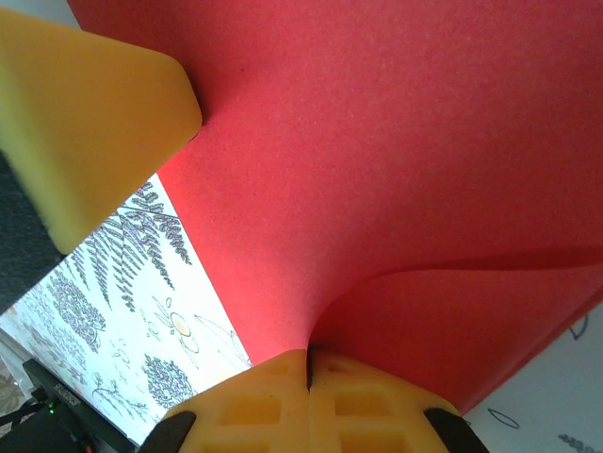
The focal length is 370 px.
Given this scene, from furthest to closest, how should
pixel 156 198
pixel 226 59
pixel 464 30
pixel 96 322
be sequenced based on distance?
pixel 96 322 → pixel 156 198 → pixel 226 59 → pixel 464 30

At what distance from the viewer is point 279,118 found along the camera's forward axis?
0.07 m

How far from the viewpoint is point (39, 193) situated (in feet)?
0.16

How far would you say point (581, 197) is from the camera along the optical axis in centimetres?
4.6

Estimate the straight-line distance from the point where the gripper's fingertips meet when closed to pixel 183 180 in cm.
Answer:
5.7

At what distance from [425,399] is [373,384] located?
0.01 metres

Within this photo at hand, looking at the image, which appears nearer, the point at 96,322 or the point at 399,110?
the point at 399,110

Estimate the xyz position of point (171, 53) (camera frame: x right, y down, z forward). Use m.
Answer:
(-0.028, -0.036, 0.076)

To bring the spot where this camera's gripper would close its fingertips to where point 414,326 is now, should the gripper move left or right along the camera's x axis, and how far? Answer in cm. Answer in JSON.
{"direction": "right", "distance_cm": 2.0}

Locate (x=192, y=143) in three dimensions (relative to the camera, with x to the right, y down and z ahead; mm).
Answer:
(-26, -19, 85)

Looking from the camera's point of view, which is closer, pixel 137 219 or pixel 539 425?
pixel 539 425

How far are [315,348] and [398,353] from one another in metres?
0.02

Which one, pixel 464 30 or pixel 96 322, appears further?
pixel 96 322

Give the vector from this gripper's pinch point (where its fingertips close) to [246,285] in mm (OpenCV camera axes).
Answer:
(-16, -20, 4)

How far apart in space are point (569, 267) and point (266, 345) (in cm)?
7.7

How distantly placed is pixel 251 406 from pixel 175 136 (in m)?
0.05

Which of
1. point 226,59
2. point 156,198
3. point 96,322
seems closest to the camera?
point 226,59

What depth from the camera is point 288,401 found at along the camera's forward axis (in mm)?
66

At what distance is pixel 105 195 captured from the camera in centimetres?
5.6

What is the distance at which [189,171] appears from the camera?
9.0 cm

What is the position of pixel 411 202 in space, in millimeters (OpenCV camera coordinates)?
(17, -4, 60)

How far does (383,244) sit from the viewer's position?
0.219 ft

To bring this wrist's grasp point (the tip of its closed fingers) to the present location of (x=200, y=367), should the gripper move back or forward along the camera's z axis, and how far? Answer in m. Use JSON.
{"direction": "forward", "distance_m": 0.046}

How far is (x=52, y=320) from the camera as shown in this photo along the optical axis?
0.836ft

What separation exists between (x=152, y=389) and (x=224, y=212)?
5.56 inches

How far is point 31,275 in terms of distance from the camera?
5.2cm

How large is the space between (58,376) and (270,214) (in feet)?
1.20
